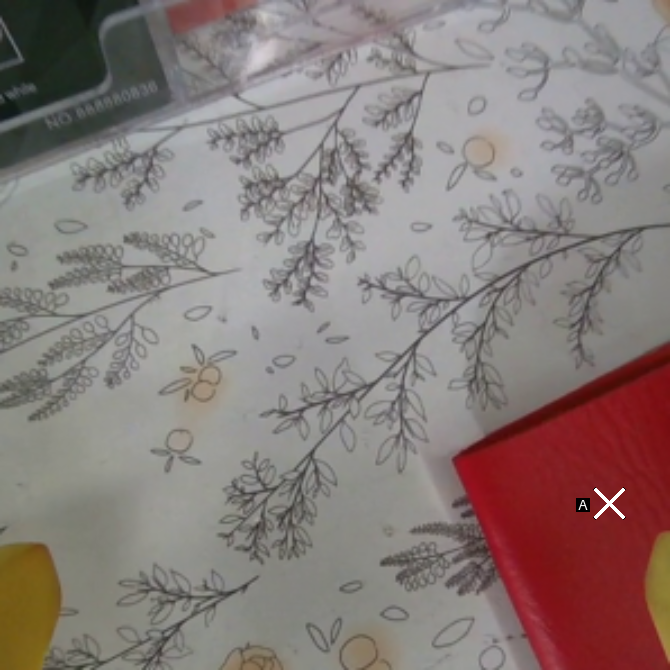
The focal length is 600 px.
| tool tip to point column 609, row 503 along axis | 3.8 cm |
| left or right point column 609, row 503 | right |
